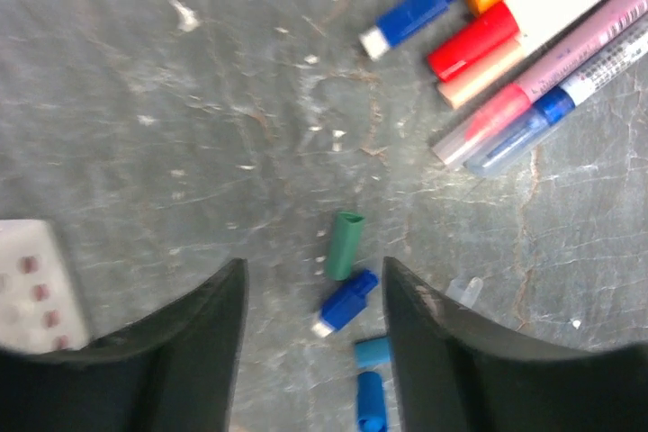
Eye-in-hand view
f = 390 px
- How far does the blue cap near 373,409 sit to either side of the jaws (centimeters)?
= 2.8 to the right
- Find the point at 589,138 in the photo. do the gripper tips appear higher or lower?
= lower
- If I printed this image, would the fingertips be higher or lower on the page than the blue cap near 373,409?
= higher
